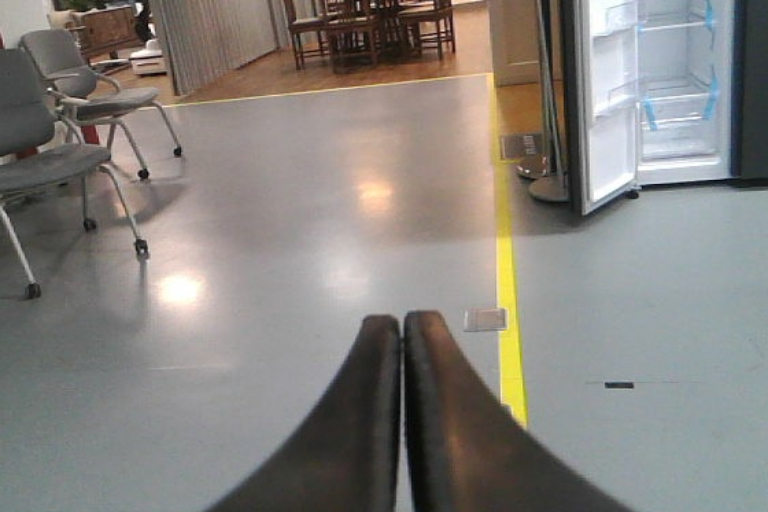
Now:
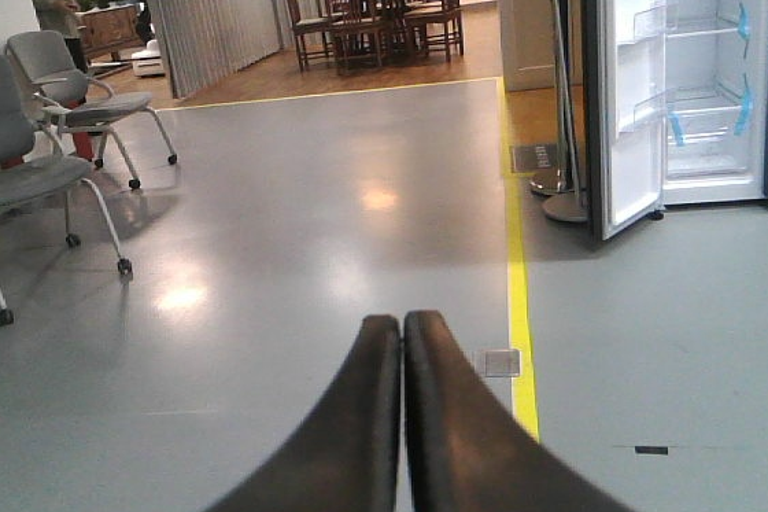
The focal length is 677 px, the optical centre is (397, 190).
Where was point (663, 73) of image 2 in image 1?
[635, 63]
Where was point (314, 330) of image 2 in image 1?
[320, 297]
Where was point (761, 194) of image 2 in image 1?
[728, 174]
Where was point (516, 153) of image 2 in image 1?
[505, 141]
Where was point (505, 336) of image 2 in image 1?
[493, 299]
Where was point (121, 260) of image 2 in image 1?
[137, 240]
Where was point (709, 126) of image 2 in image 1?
[680, 112]
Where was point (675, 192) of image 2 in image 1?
[649, 173]
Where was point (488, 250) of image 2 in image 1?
[479, 227]
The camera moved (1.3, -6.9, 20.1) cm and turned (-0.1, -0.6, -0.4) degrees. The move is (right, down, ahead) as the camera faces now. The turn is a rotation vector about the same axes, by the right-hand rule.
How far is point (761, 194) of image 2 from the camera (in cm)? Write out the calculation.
In image 1: (728, 174)
Lens distortion: small
Without the rotation = (728, 174) rotated by (0.1, 0.6, 0.4) degrees = (737, 175)
Parallax in x = 737 - 761 = -24 px
Pixels from centre = 737 - 397 = 340 px
Depth = (focal length * move right - pixels from centre * move ahead) / parallax = (677 * 1.3 - 340 * 20.1) / (-24) = (880.1 - 6834) / (-24) = -5953.9 / (-24) = 248.1 cm
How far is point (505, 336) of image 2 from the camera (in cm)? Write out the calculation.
In image 1: (493, 299)
Lens distortion: small
Without the rotation = (493, 299) rotated by (0.1, 0.6, 0.4) degrees = (499, 299)
Parallax in y = 299 - 336 = -37 px
Pixels from centre = 299 - 190 = 109 px
Depth = (focal length * move down - pixels from centre * move ahead) / parallax = (677 * (-6.9) - 109 * 20.1) / (-37) = (-4671.3 - 2190.9) / (-37) = -6862.2 / (-37) = 185.5 cm
